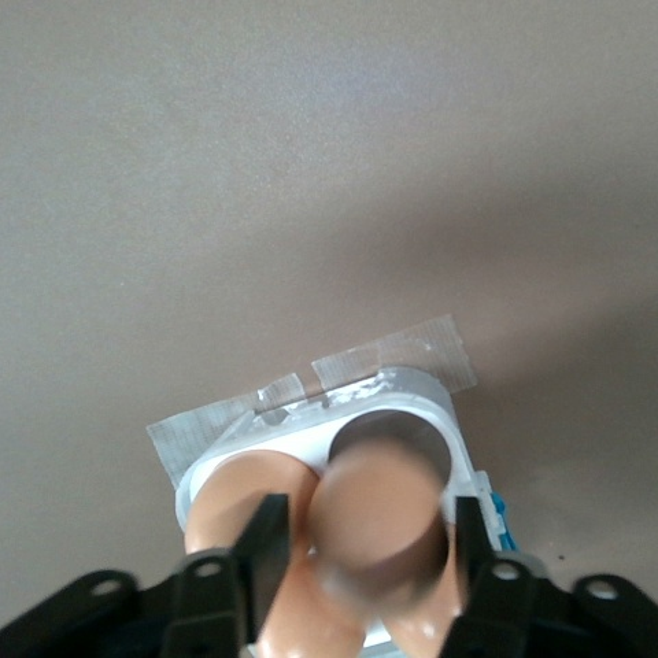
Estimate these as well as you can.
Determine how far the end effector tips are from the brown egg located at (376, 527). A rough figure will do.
14 millimeters

